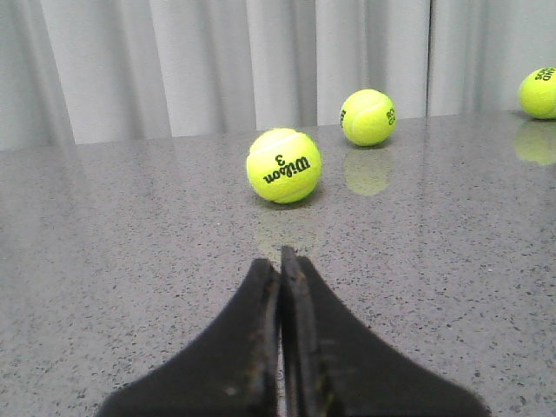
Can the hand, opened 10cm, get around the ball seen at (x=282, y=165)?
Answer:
yes
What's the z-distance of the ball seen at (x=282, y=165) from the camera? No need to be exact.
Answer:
15in
